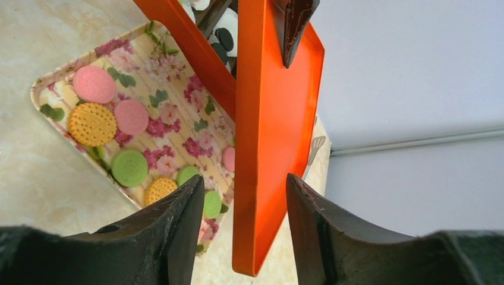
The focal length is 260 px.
width (the green cookie at (130,167)) ... 42 mm.
the orange cookie at (91,120) distance to camera ... 275 mm.
farther item, the green cookie at (130,167) vs the floral tray ... The floral tray.
distance from the green cookie at (130,167) to the pink cookie at (93,83) ... 104 mm.
estimated 3D distance, the floral tray at (186,138) to the orange cookie at (91,120) ... 140 mm.
